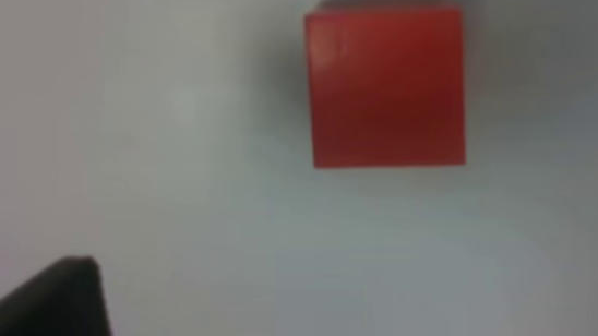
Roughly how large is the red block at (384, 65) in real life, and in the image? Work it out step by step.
Actual span ~ 4.2 cm
Opposite edges: (383, 8), (388, 165)
Span in pixels = sqrt((388 - 383)**2 + (165 - 8)**2) = 157 px
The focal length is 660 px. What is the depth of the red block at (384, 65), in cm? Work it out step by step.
Depth = focal length * actual span / span in pixels = 660 * 4.2 / 157 = 17.7 cm
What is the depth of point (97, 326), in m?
0.117
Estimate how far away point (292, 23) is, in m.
0.218
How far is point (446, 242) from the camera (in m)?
0.222
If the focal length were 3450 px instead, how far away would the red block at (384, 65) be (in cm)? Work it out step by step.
Depth = focal length * actual span / span in pixels = 3450 * 4.2 / 157 = 92.3 cm
